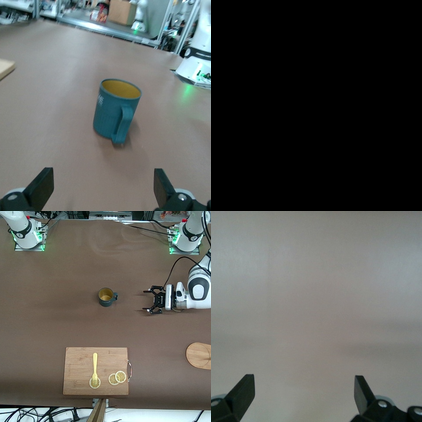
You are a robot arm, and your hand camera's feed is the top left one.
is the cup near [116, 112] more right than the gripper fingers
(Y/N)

Y

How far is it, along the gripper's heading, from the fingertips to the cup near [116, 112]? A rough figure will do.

14 cm

